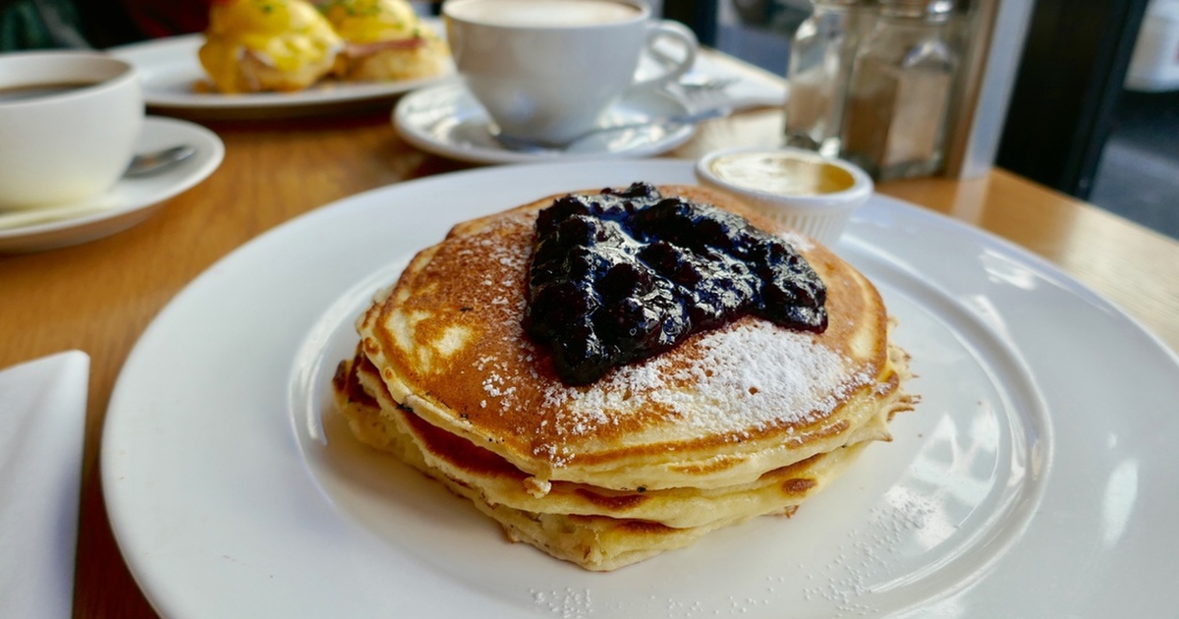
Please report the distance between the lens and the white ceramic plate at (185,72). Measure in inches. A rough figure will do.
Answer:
22 inches
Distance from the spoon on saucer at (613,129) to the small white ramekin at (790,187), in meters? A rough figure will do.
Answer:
0.14 meters
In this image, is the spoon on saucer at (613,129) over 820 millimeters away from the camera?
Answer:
no
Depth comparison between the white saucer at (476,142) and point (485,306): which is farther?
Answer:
the white saucer at (476,142)
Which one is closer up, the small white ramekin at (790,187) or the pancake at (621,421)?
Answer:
the pancake
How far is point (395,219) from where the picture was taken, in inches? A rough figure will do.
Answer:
14 inches
